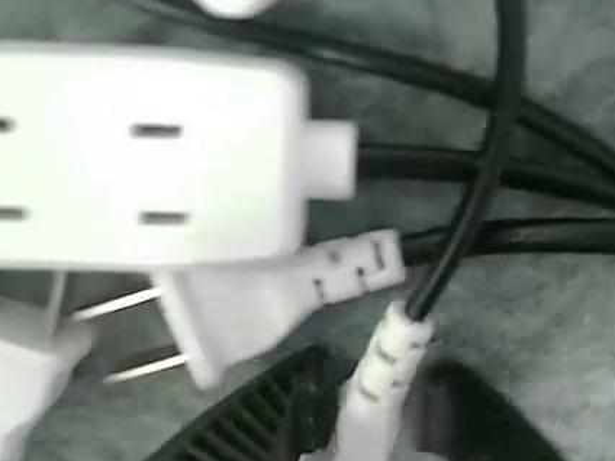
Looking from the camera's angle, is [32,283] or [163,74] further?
[32,283]

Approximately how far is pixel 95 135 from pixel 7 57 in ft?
0.050

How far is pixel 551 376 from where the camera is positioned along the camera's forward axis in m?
0.124

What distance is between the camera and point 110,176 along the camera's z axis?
10.2 cm

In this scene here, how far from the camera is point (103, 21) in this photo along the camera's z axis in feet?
0.387

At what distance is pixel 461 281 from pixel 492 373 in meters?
0.021

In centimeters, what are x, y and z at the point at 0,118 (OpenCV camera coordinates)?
(-4.4, -1.6, 10.3)

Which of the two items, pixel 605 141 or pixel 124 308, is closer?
pixel 605 141

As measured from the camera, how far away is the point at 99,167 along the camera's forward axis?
102 millimetres

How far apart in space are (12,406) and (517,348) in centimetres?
9.5

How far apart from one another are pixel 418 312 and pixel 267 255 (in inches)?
1.06

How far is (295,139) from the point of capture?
0.321 feet

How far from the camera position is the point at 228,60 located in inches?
3.81

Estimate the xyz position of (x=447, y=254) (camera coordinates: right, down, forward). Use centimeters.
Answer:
(2.3, 0.4, 10.5)

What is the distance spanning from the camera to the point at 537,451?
3.84 inches

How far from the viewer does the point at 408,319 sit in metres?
0.109

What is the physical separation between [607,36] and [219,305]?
0.078m

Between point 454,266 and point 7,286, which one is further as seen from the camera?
point 7,286

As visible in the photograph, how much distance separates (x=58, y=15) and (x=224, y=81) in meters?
0.041

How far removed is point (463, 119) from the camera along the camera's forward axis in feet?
0.371

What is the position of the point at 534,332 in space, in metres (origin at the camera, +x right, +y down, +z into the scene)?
(0.044, 0.020, 0.122)
